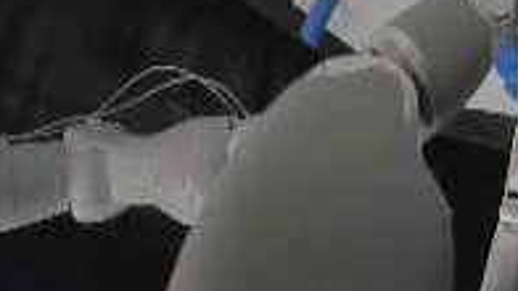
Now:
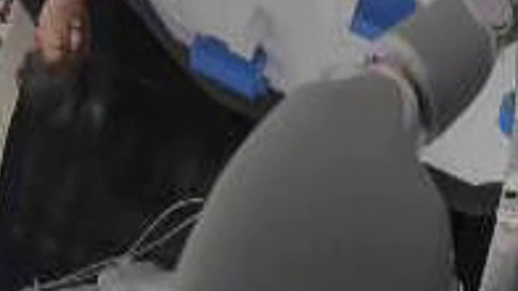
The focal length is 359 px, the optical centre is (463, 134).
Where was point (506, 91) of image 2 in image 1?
hidden
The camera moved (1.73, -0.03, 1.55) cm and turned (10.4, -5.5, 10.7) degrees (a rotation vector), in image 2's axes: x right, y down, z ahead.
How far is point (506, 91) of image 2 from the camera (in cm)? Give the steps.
In image 1: hidden, so can't triangulate
Depth by eye ≈ 19.9 cm
